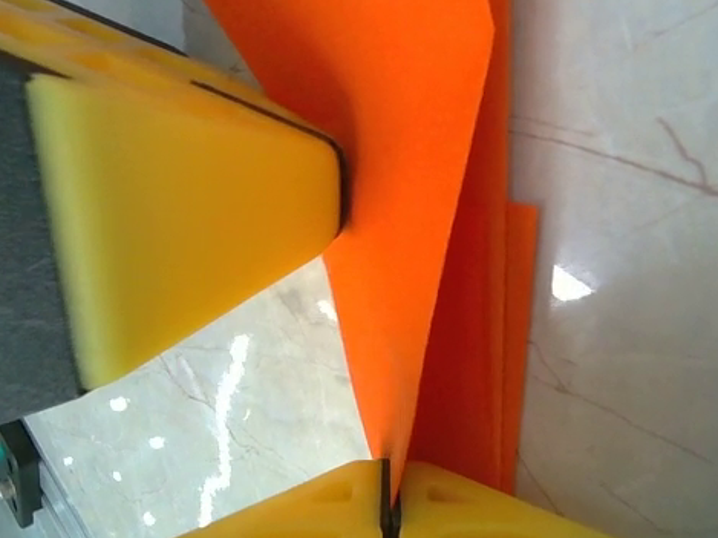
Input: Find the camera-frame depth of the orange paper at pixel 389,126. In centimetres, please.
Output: about 7.7cm
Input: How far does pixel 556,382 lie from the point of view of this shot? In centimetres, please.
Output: about 7.3cm
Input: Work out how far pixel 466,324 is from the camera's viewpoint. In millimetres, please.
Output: about 77mm
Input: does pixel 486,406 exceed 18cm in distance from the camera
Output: no
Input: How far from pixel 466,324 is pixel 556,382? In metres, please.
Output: about 0.013m
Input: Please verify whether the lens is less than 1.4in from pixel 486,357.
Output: no
